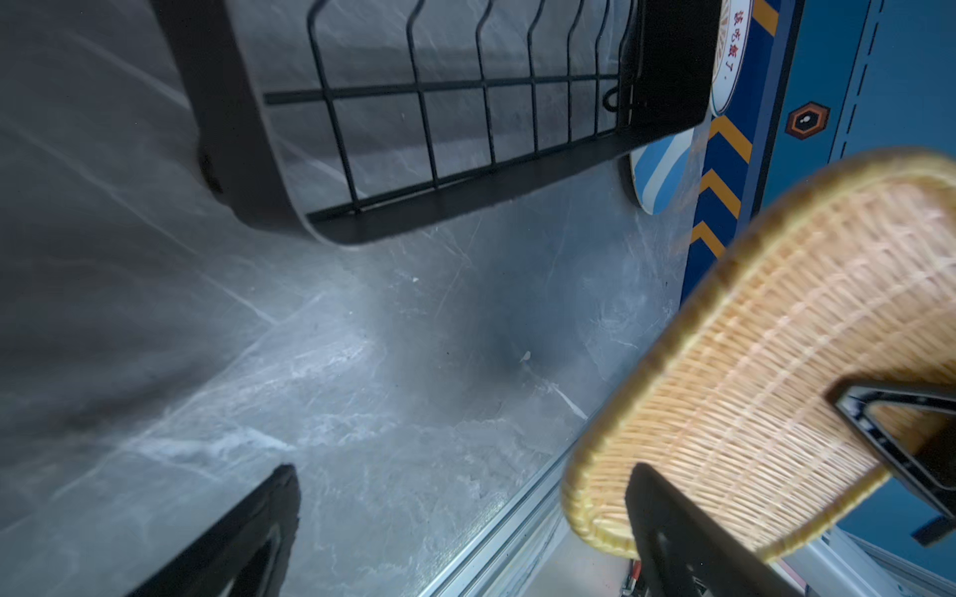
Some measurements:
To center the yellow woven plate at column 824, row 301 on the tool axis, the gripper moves 0.147 m right and 0.024 m up.
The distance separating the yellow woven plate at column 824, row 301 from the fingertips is 0.160 m.
